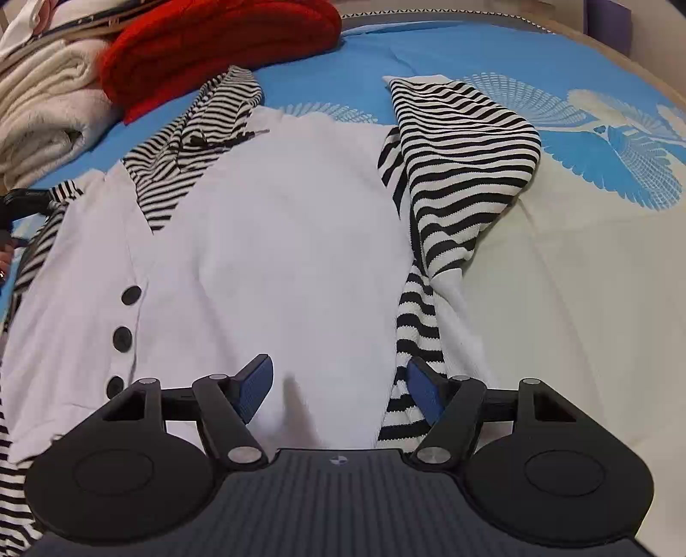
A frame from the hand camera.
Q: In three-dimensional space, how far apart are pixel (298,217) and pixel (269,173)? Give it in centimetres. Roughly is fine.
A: That's roughly 8cm.
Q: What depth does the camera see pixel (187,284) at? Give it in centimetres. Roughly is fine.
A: I'd estimate 23cm.
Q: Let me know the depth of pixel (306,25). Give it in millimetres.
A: Close to 511mm.
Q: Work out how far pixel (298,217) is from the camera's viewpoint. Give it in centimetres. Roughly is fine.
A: Looks like 26cm.
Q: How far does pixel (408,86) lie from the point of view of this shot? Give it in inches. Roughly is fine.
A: Maybe 15in.
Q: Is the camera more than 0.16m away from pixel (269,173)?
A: Yes.
